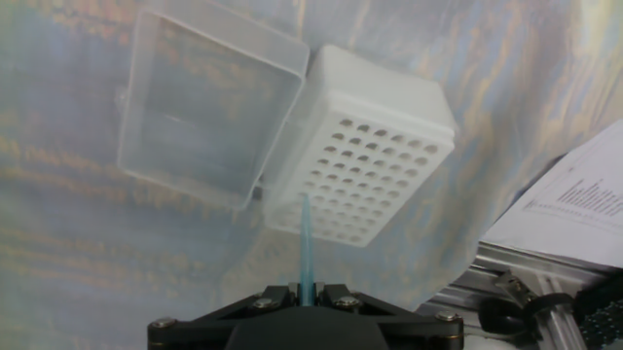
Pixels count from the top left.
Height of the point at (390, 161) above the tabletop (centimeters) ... 5.4
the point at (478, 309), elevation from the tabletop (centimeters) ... 0.0
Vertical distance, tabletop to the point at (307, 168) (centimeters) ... 5.4
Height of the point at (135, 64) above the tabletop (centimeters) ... 0.0
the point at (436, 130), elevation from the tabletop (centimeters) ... 4.8
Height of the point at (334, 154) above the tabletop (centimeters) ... 5.4
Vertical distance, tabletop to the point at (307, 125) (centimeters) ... 4.6
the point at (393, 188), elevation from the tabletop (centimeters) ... 5.4
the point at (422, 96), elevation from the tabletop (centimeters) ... 1.9
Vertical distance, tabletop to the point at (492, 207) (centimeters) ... 1.6
